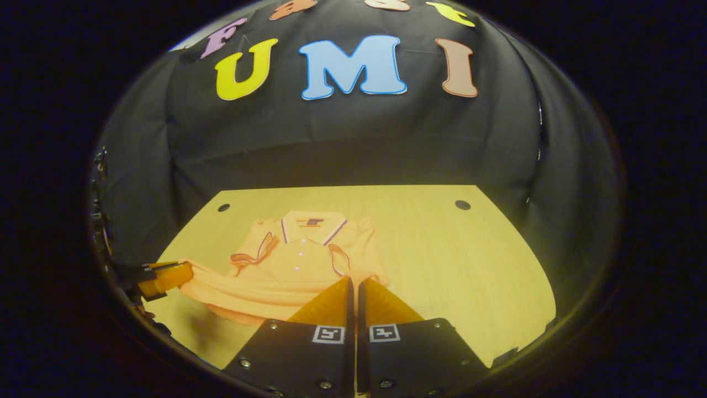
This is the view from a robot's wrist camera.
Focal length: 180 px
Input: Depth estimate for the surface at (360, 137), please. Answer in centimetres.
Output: 54.3 cm
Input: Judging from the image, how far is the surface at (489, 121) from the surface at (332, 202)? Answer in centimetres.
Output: 66.6 cm
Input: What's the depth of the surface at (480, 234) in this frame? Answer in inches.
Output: 14.5 in
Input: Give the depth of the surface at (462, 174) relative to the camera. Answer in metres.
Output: 0.573 m
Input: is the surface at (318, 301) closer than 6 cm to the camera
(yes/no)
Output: no
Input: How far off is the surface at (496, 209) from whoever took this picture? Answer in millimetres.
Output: 444 mm
